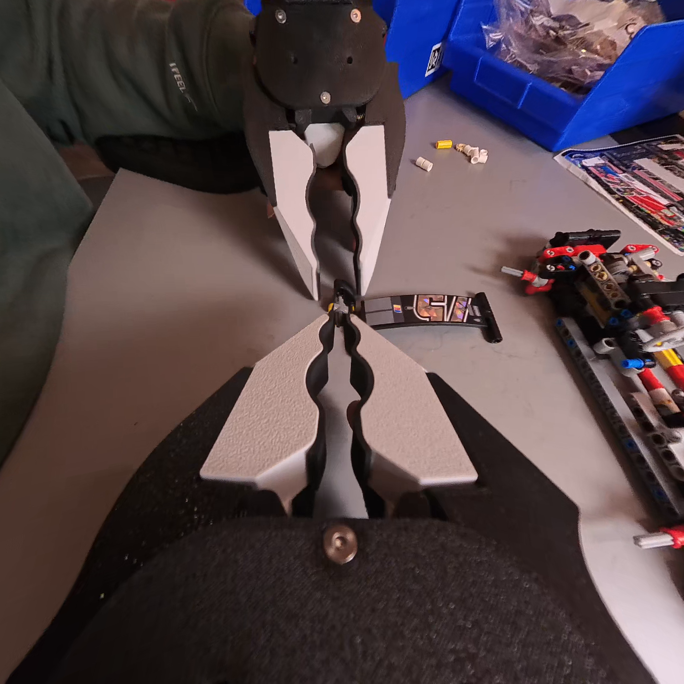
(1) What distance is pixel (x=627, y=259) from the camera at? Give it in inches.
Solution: About 7.7 in from the camera.
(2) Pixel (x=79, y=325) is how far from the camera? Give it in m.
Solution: Roughly 0.190 m from the viewpoint.
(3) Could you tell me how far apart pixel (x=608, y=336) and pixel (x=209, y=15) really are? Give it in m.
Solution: Best guess: 0.368 m.
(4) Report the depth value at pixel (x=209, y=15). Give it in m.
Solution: 0.220 m from the camera.
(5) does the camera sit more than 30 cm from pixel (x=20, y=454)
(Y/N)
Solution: N
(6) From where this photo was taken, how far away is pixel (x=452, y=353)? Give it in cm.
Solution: Its depth is about 19.1 cm.
